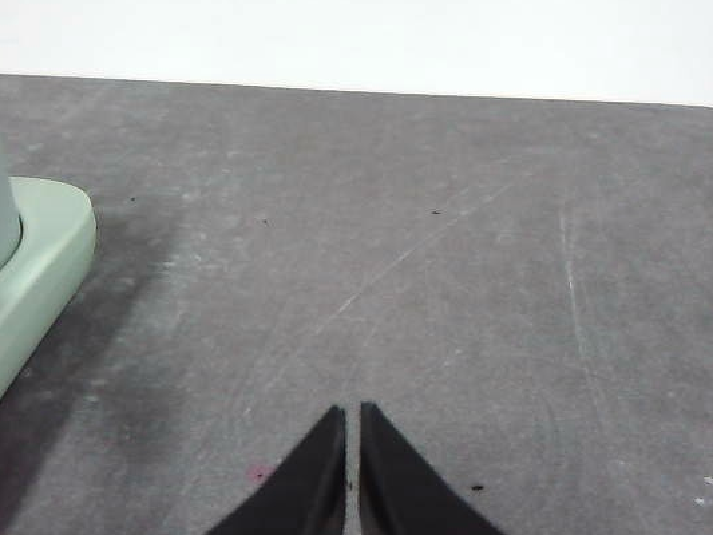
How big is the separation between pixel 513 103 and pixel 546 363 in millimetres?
440

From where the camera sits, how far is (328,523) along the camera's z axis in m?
0.092

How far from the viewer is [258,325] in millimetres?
329

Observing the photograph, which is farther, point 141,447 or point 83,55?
point 83,55

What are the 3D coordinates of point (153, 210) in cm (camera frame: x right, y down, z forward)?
(-14.5, -4.1, 43.1)

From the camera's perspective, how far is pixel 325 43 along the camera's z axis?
664 mm

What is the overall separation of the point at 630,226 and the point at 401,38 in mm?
340

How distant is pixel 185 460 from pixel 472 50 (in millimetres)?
556

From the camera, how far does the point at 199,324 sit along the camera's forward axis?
32.7 cm

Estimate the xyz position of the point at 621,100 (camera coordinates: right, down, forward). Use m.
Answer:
(0.298, -0.188, 0.690)

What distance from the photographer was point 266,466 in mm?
252

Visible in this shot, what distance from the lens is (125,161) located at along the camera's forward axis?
0.500 meters

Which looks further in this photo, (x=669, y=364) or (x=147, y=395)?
(x=669, y=364)

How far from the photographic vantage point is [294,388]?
29.0 centimetres

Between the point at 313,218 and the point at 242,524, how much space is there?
0.364m

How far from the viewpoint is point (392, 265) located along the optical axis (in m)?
0.387

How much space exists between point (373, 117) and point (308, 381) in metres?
0.390

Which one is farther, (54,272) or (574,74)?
(574,74)

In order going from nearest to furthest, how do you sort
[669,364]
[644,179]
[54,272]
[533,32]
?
[54,272]
[669,364]
[644,179]
[533,32]

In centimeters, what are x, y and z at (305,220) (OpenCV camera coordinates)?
(-3.6, -3.4, 43.1)

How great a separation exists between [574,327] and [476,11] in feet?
1.404

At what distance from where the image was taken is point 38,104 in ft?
1.972

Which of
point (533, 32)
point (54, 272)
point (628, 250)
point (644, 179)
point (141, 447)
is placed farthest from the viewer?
point (533, 32)
